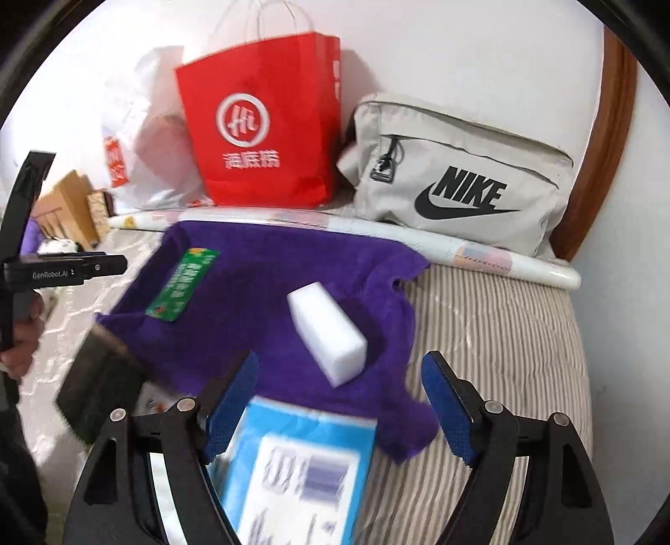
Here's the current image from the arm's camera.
Compute the depth of the red paper bag in camera coordinates. Don't guess: give N/A if it isn't shown.
About 29.6 cm.
Say the depth of the blue-and-white packet. Don't guess: give N/A if it isn't shown.
About 13.4 cm.
is there a grey Nike bag here
Write 1 for yes and 0 for no.
1
The white sponge block is it farther from camera than the spot at pixel x=526, y=230? Write 1 for yes and 0 for no. Don't guess: give N/A if it isn't shown.
0
